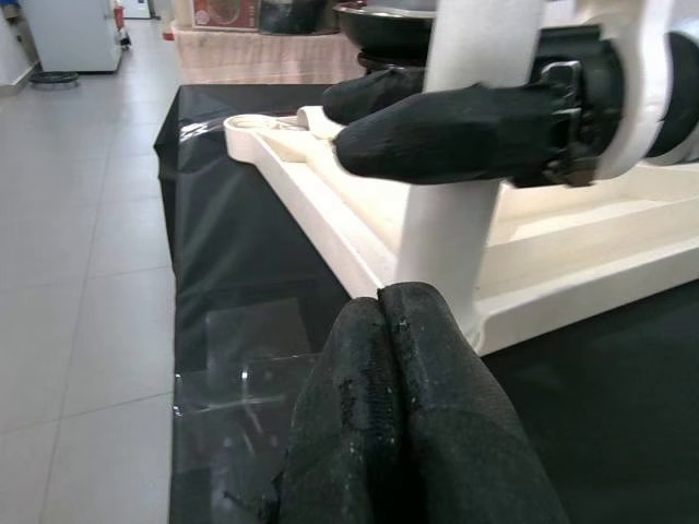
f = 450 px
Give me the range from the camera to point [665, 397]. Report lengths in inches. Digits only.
8.9

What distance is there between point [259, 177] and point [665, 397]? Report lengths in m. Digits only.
0.336

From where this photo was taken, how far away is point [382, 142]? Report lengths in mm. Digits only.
128

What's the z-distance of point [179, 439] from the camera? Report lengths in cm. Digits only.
18.8

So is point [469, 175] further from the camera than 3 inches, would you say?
yes

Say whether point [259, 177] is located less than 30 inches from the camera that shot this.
yes

